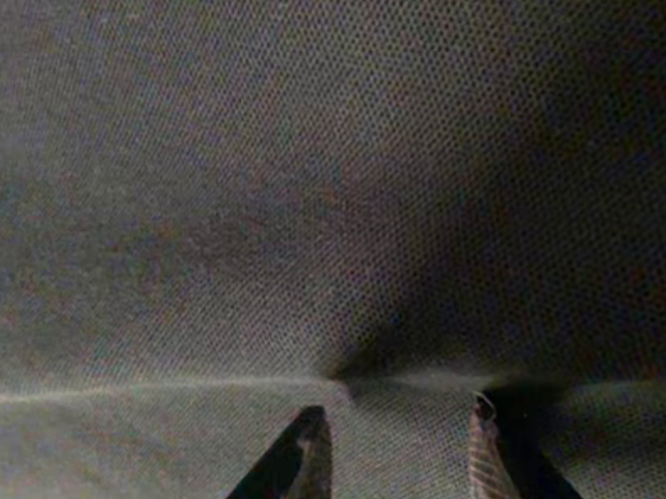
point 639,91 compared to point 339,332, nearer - point 639,91
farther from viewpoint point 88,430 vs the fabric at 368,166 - point 88,430
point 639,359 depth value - 77 millimeters
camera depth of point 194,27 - 91 millimeters
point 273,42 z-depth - 86 millimeters
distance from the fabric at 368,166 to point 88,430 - 118 millimeters
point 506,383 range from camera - 89 millimeters
